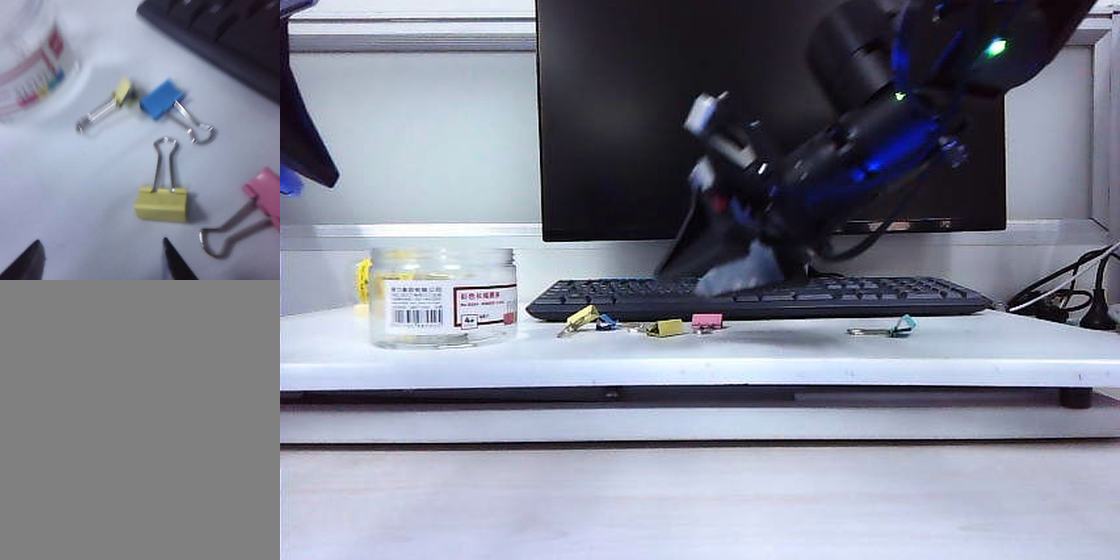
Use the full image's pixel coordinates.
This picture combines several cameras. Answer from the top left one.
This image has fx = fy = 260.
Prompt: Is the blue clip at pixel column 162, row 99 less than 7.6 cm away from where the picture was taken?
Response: No.

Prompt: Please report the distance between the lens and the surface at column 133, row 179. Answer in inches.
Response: Approx. 6.0 in.

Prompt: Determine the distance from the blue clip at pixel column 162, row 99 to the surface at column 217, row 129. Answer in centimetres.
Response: Approx. 3.9 cm.

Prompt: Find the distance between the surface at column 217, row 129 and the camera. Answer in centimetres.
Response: Approx. 15.8 cm.

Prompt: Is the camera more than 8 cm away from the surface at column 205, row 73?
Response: Yes.

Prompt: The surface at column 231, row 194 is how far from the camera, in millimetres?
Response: Approx. 137 mm.

